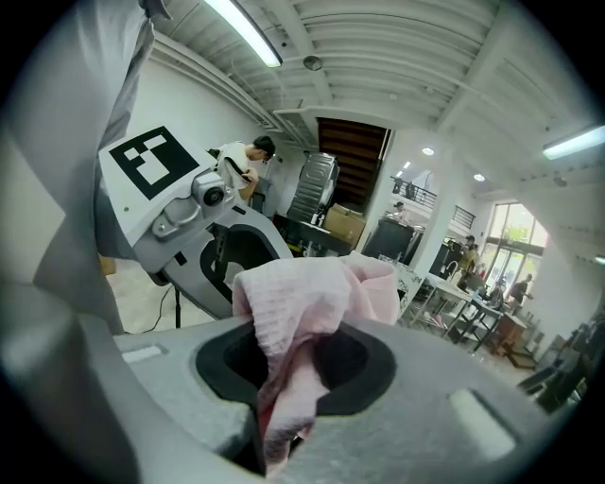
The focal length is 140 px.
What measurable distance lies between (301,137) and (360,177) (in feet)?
5.751

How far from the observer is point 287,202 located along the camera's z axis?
15.269 ft

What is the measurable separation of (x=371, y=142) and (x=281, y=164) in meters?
2.635

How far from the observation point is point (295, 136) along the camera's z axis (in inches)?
121.67

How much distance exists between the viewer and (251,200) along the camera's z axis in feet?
11.195

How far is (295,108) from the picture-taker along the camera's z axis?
78.21 inches

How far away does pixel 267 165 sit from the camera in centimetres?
353.4

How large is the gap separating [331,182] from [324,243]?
4.225ft

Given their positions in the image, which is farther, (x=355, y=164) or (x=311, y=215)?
(x=355, y=164)

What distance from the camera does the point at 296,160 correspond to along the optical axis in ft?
13.934

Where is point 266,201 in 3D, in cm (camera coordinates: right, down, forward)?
(-96.3, -111.1, 414.3)

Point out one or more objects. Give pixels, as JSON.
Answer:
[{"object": "cloth", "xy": [302, 298]}]

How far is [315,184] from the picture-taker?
7.540ft

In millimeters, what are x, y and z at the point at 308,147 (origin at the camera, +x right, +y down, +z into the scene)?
(296, -2607, 3685)

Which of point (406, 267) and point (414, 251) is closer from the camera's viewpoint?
point (406, 267)

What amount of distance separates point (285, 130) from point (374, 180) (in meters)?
2.306

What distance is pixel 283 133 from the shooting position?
11.312 feet

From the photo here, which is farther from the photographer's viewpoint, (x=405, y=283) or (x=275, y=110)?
(x=275, y=110)
